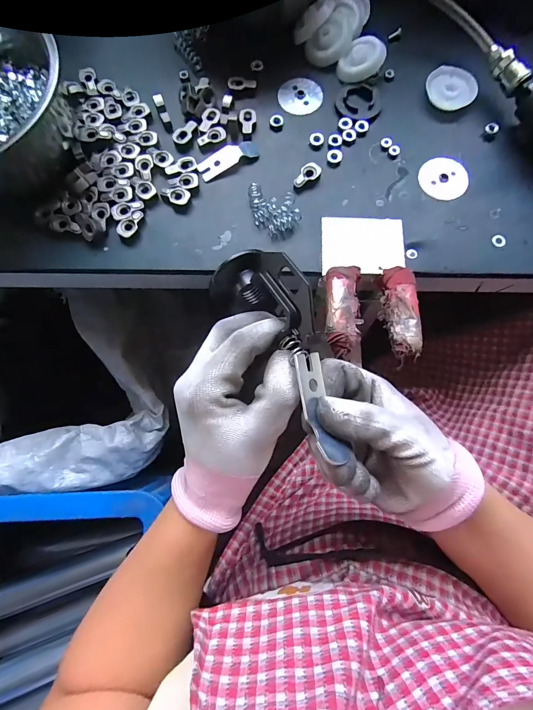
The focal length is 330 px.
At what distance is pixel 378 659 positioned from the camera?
0.194m

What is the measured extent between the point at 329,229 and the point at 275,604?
29.5 centimetres

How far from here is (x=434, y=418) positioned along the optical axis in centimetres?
42.7

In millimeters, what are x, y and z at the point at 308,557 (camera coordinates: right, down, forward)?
(35, 165, 271)

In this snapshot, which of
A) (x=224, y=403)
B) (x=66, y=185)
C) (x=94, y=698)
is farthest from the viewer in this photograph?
(x=66, y=185)

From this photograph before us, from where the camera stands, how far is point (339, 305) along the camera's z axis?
0.263 metres

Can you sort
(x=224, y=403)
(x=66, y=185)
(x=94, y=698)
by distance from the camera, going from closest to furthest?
1. (x=224, y=403)
2. (x=94, y=698)
3. (x=66, y=185)

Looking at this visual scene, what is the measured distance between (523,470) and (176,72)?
1.772 feet

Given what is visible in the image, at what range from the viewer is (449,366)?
441 millimetres

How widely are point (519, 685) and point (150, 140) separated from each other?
1.510ft

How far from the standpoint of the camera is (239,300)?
0.216 m

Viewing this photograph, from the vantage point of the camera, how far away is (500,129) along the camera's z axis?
33.4 cm

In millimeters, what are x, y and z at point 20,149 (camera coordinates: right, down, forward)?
(-209, -174, 283)

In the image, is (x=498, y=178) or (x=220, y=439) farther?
(x=498, y=178)

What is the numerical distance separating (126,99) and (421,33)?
1.051 ft

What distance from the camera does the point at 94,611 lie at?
0.845 ft

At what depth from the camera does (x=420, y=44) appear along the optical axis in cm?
36.0

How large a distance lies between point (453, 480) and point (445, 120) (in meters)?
0.357

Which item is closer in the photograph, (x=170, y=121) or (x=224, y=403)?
(x=224, y=403)

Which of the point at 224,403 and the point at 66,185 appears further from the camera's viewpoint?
the point at 66,185

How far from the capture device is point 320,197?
32.1cm

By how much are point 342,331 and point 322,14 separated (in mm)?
329

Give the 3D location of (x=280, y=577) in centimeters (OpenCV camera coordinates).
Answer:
(1.2, 18.2, 27.4)
